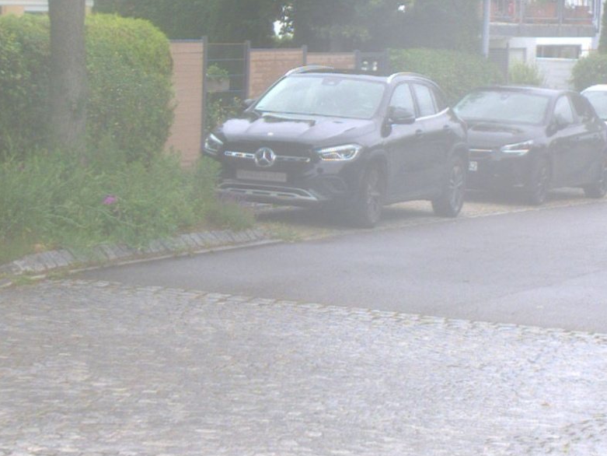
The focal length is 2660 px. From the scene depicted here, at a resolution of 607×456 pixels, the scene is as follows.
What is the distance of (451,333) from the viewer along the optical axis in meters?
18.2

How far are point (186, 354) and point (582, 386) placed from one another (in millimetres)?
2397

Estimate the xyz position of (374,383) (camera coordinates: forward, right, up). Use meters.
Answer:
(15.08, 0.40, -0.87)

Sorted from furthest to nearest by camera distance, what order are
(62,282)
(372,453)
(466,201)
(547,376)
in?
(466,201) > (62,282) > (547,376) > (372,453)

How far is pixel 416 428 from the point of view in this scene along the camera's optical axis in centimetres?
1301

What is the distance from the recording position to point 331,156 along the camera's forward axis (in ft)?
89.0

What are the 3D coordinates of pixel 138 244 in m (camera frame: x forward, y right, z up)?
(21.80, -1.35, -0.14)

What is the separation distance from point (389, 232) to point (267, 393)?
12.8 meters

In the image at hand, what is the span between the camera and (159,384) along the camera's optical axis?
14670 millimetres

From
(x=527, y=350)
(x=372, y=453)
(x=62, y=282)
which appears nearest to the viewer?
(x=372, y=453)

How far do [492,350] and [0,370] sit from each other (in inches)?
151

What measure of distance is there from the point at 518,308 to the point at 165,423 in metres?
7.50

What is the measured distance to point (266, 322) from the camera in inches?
730

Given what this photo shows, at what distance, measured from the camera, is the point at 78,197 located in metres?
21.7

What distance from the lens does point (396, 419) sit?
13.4 meters

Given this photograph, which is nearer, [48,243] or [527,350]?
[527,350]

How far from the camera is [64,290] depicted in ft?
63.6

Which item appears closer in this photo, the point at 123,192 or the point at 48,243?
the point at 48,243

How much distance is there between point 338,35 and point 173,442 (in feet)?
99.3

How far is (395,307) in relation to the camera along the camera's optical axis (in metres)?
19.7

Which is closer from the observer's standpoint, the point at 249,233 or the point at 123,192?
the point at 123,192

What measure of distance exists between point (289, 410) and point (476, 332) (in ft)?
16.7

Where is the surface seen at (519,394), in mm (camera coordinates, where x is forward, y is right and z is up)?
(15154, 1223, -932)
